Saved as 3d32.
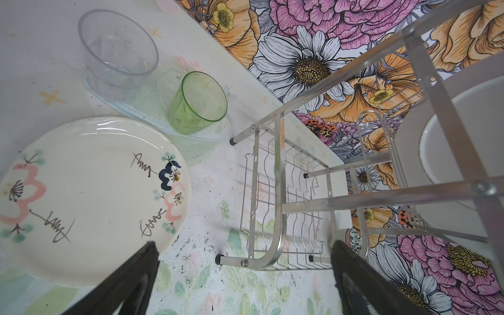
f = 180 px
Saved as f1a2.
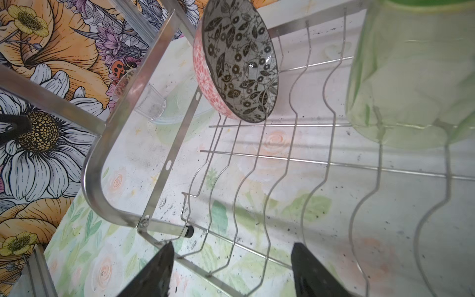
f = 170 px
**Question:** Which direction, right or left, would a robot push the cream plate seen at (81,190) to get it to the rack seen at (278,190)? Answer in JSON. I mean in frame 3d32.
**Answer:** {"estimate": "right"}

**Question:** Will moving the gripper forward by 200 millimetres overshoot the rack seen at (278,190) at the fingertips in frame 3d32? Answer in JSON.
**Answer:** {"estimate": true}

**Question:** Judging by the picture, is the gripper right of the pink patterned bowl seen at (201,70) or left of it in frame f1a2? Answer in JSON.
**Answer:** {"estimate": "right"}

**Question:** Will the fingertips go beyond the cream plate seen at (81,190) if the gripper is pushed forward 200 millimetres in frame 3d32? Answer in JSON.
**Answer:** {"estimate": true}

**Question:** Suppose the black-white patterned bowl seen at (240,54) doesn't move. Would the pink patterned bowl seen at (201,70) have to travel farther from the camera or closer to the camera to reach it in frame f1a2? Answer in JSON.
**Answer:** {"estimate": "farther"}

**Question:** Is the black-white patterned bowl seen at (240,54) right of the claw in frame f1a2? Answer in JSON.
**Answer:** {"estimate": true}

